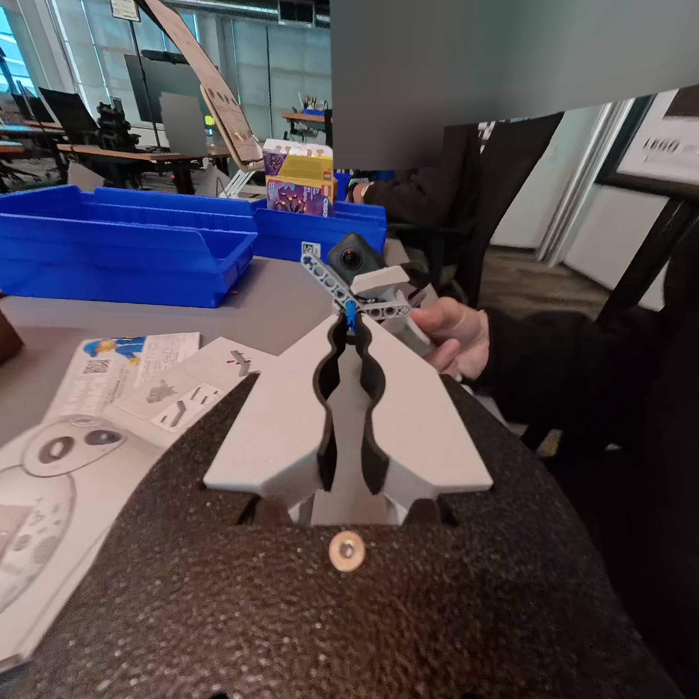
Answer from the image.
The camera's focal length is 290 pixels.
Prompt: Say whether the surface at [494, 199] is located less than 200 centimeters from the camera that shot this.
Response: Yep

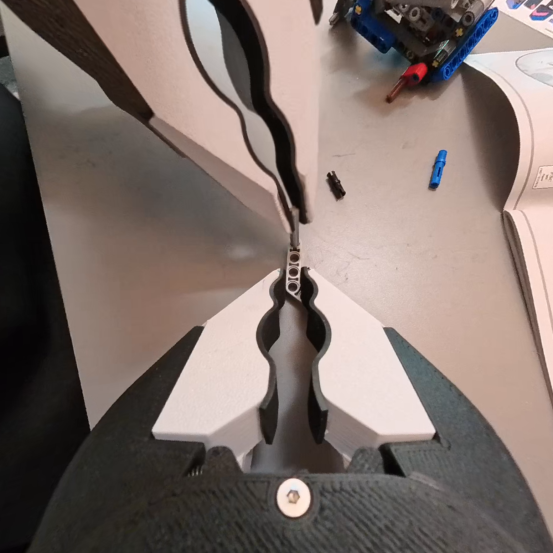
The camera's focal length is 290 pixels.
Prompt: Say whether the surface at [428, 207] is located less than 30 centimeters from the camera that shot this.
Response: Yep

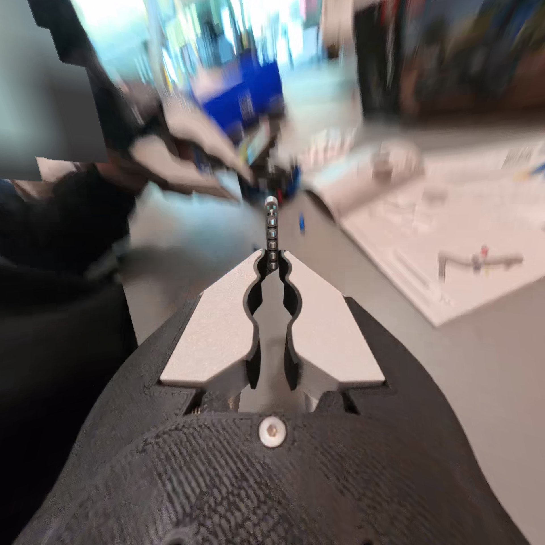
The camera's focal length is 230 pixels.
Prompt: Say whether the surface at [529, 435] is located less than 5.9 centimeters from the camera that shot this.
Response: Nope

